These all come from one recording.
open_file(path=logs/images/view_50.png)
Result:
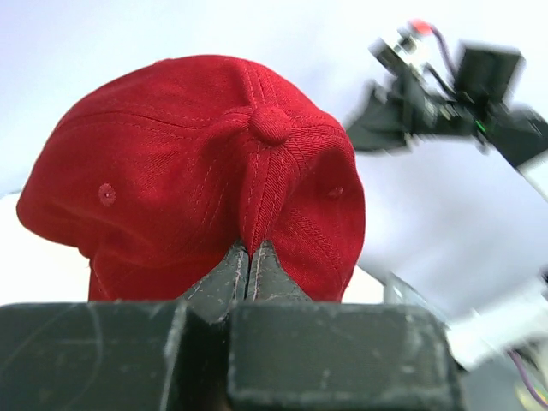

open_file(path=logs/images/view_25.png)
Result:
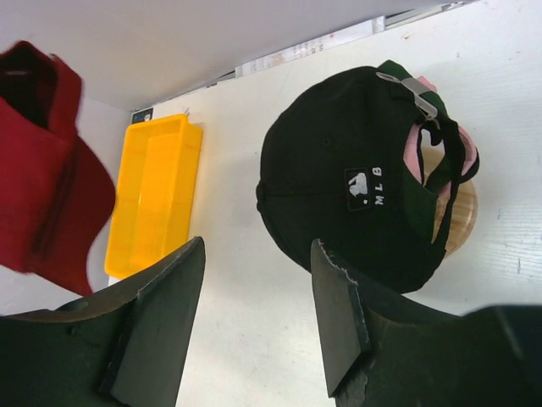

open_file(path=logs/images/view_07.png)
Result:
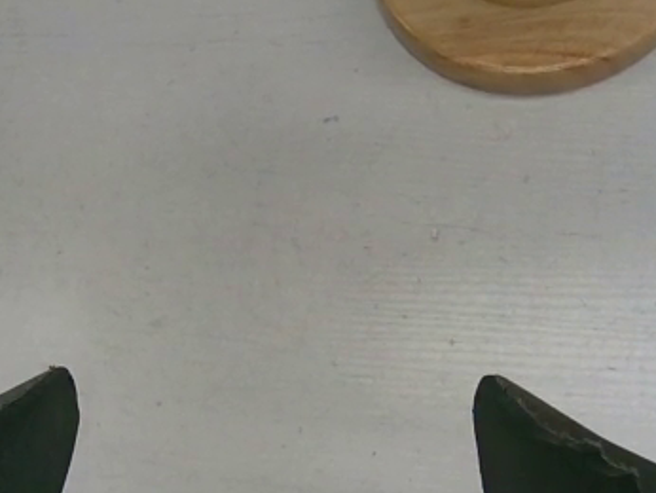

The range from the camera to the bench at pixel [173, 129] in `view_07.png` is 38.4 centimeters.
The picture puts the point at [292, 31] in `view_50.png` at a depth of 67.9 centimeters.
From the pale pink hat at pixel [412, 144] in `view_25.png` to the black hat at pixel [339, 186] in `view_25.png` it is 5.8 centimeters.
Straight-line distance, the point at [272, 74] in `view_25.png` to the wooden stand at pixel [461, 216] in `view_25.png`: 42.8 centimeters.
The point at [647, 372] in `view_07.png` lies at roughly 30.9 centimeters from the camera.
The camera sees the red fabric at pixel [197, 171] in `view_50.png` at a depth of 12.8 centimeters.
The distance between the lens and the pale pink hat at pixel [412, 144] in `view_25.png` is 22.8 centimeters.
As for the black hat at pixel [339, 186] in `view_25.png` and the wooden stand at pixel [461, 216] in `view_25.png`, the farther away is the wooden stand.
